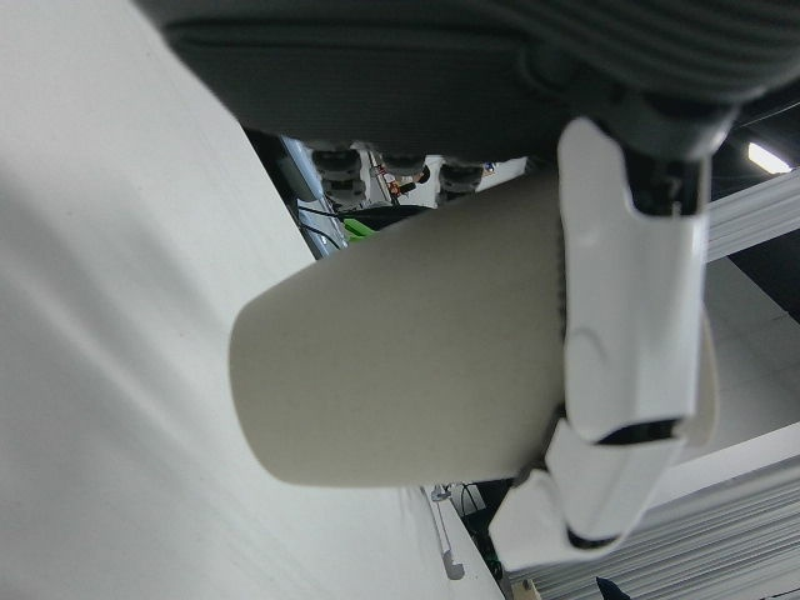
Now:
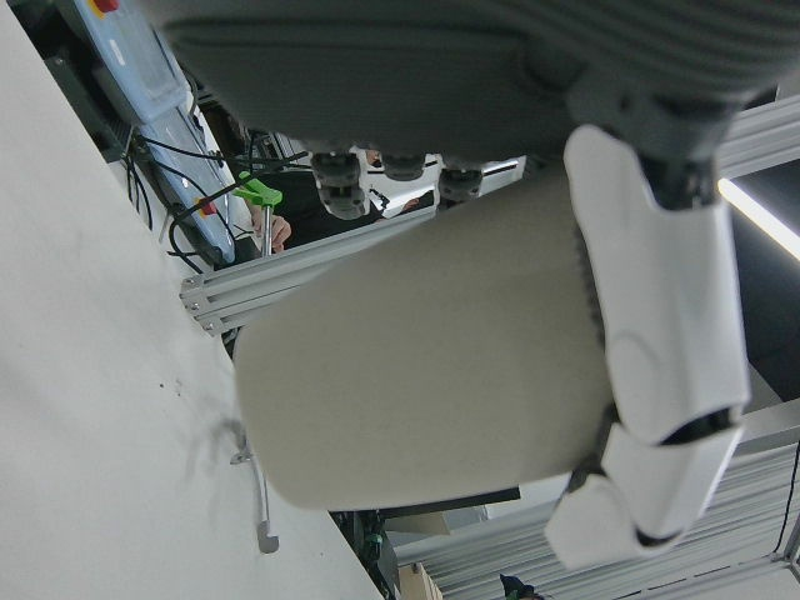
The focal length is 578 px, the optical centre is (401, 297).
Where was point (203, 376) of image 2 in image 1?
hidden
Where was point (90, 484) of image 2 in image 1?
[366, 529]
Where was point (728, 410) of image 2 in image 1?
on the gripper
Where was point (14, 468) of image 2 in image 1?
[336, 521]
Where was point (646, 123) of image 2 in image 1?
on the gripper
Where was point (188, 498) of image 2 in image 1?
[407, 533]
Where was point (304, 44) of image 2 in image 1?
on the gripper
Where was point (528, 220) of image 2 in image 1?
moved
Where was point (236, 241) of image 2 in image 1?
hidden
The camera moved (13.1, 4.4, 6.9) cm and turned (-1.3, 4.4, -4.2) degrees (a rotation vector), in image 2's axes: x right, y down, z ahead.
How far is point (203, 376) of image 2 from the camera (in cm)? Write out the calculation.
In image 1: hidden, so can't triangulate
Depth ≈ 60.9 cm
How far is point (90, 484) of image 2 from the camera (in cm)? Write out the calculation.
In image 1: (366, 529)
Lens distortion: small
Without the rotation = (366, 529) rotated by (1.3, -4.4, 4.2) degrees = (305, 511)
Disparity in x = 305 − 90 = 215 px
Pixels from centre = 305 − 401 = -96 px
Depth = (focal length × move right − pixels from centre × move ahead) / disparity = (578 × 13.1 − (-96) × 6.9) / 215 = (7571.8 − (-662.4)) / 215 = 8234.2 / 215 = 38.3 cm
